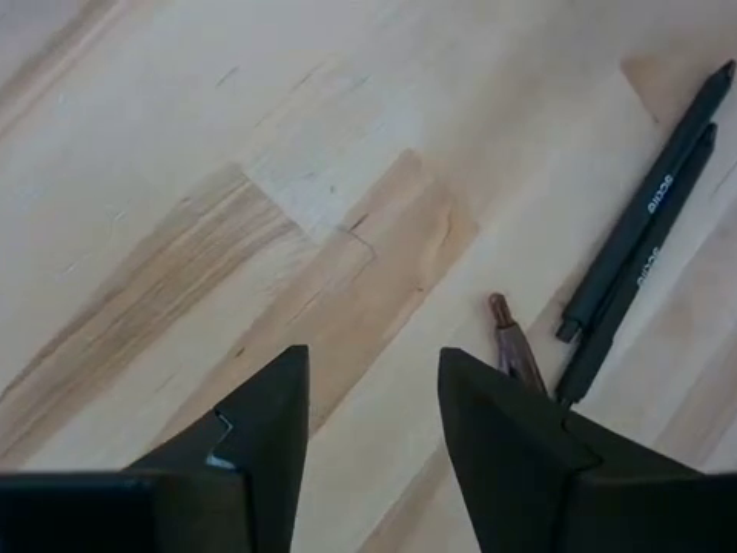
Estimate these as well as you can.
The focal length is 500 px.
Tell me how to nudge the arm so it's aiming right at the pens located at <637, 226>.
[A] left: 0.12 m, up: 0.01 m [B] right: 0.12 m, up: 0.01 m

[B] right: 0.12 m, up: 0.01 m

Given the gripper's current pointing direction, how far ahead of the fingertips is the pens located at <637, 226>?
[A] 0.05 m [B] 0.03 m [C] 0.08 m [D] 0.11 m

[D] 0.11 m

